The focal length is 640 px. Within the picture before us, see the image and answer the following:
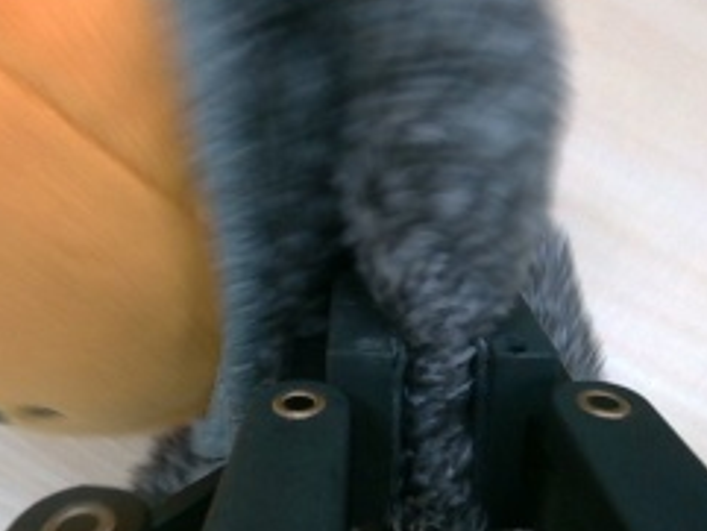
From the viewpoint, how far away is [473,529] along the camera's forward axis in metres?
0.083

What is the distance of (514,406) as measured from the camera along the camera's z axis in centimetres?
7.7

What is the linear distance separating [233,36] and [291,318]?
38 mm

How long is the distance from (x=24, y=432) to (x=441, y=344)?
0.115 meters

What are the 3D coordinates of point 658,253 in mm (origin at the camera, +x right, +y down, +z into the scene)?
(94, -4, 195)

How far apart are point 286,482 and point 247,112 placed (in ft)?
0.146

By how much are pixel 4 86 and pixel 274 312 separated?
4.8cm

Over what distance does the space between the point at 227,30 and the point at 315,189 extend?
0.072ft

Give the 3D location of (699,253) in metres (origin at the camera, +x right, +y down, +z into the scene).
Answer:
(0.108, -0.004, 0.197)

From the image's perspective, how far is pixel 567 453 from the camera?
0.214 ft

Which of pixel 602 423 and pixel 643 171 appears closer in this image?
pixel 602 423

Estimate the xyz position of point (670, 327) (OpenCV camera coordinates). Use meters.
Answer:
(0.093, 0.018, 0.185)

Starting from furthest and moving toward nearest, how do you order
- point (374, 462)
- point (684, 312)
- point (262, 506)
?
point (684, 312)
point (374, 462)
point (262, 506)

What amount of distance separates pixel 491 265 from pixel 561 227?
12.3 centimetres

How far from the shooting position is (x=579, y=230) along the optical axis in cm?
19.3

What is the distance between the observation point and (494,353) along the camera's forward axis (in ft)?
0.252

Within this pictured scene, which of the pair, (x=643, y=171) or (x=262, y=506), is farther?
(x=643, y=171)

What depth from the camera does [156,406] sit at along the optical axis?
0.332 feet

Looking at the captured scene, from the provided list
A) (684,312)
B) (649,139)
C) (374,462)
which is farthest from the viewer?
(649,139)

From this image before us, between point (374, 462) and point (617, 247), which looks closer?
point (374, 462)

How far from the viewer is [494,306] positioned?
0.081 meters

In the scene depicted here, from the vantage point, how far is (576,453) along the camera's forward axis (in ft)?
0.207

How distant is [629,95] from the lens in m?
0.219
